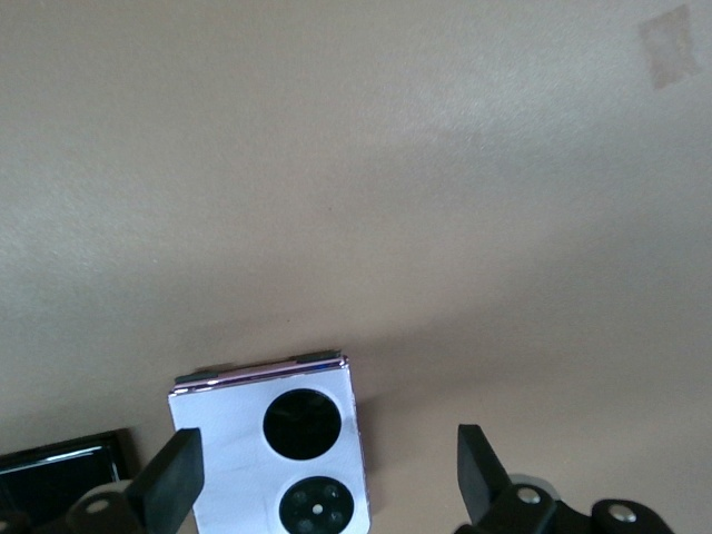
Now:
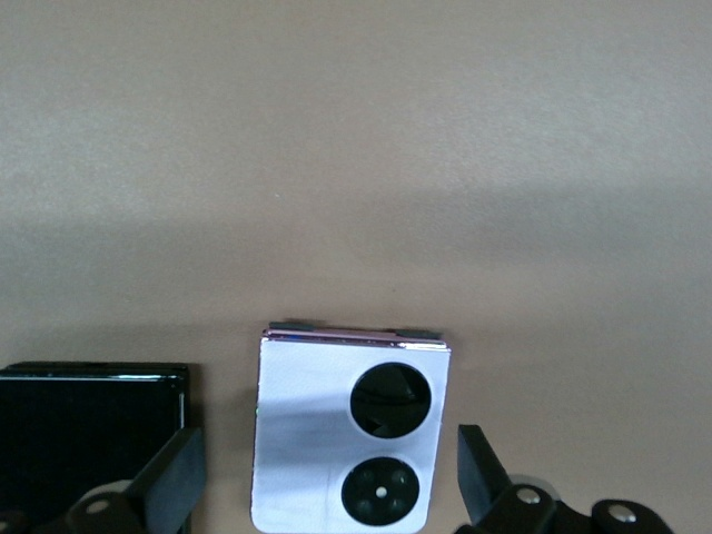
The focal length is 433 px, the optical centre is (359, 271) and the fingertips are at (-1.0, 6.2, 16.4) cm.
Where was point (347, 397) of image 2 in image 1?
[261, 431]
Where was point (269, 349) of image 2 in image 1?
[177, 404]
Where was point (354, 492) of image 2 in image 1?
[292, 514]
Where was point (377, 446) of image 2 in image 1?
[302, 468]
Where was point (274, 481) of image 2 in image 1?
[215, 520]
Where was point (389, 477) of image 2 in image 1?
[321, 494]
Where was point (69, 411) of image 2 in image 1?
[8, 502]
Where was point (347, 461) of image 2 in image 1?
[278, 487]
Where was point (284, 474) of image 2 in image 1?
[222, 512]
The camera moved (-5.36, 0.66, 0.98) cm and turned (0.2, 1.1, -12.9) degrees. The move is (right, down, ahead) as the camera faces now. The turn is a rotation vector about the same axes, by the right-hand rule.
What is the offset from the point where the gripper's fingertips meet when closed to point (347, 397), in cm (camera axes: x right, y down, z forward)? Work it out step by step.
Same point in image 1: (261, 431)
Lens distortion: small
Without the rotation = (261, 431) rotated by (-0.2, -1.1, 12.9) degrees = (218, 407)
Parallax in x = 218 - 347 = -129 px
Pixels from centre = 218 - 359 = -141 px
Depth = (focal length × move right - pixels from centre × move ahead) / parallax = (433 × (-5.36) - (-141) × 0.98) / (-129) = (-2320.88 - (-138.18)) / (-129) = -2182.7 / (-129) = 16.9 cm
Right of the camera = (x - centre x) × depth / focal length = (347 - 359) × 16.9 / 433 = -0.5 cm
Down from the camera = (y - centre y) × depth / focal length = (397 - 271) × 16.9 / 433 = 4.9 cm
From the fingertips = (right, down, depth) - fingertips = (-0.5, 4.9, 16.9) - (-1.0, 6.2, 16.4) = (0.5, -1.3, 0.5) cm
Between the fingers? maybe
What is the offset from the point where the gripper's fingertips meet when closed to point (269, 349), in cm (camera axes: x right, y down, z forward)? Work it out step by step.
Same point in image 1: (177, 404)
Lens distortion: small
Without the rotation = (177, 404) rotated by (-0.2, -1.1, 12.9) degrees = (141, 361)
Parallax in x = 141 - 269 = -128 px
Pixels from centre = 141 - 359 = -218 px
Depth = (focal length × move right - pixels from centre × move ahead) / parallax = (433 × (-5.36) - (-218) × 0.98) / (-128) = (-2320.88 - (-213.64)) / (-128) = -2107.24 / (-128) = 16.5 cm
Right of the camera = (x - centre x) × depth / focal length = (269 - 359) × 16.5 / 433 = -3.4 cm
Down from the camera = (y - centre y) × depth / focal length = (349 - 271) × 16.5 / 433 = 3.0 cm
From the fingertips = (right, down, depth) - fingertips = (-3.4, 3.0, 16.5) - (-1.0, 6.2, 16.4) = (-2.4, -3.2, 0.1) cm
Between the fingers? no
